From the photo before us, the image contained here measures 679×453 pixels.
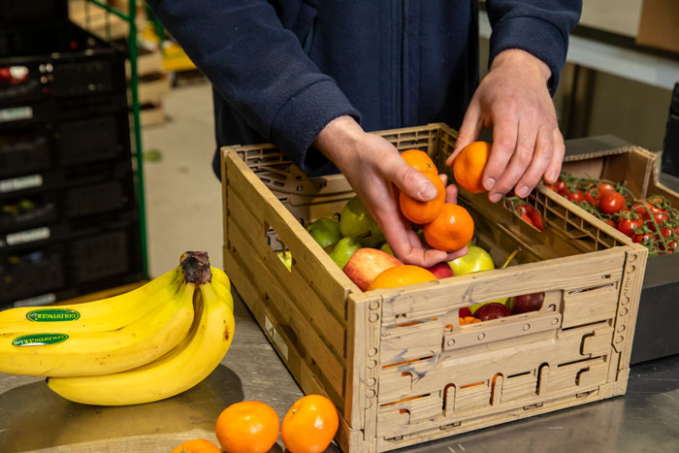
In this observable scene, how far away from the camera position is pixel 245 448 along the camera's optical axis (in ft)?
3.35

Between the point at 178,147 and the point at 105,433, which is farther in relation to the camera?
the point at 178,147

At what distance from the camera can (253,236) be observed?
4.38 feet

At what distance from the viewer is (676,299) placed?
4.01ft

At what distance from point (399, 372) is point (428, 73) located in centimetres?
96

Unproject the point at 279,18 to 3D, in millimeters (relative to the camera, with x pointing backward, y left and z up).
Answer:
(-1633, 130, 453)

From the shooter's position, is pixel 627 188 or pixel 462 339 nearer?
pixel 462 339

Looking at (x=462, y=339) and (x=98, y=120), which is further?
(x=98, y=120)

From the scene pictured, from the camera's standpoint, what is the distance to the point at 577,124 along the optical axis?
3051 mm

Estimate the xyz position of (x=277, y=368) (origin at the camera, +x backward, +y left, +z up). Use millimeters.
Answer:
(-1280, 105, -242)

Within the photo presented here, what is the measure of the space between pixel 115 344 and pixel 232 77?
23.6 inches

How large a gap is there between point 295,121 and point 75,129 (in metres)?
1.93

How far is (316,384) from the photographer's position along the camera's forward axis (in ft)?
3.73

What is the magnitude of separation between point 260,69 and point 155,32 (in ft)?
14.8

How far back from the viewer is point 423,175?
45.8 inches

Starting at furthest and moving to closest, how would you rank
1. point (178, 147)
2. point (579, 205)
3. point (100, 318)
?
point (178, 147), point (579, 205), point (100, 318)

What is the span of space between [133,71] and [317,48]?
174cm

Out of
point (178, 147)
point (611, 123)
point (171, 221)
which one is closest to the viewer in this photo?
point (611, 123)

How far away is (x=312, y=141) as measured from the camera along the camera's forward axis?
52.9 inches

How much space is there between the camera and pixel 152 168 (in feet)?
16.1

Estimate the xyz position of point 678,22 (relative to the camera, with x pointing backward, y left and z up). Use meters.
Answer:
(-2.74, -1.24, 0.75)

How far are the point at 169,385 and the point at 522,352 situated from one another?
0.54 m

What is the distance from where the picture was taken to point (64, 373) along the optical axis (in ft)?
3.65
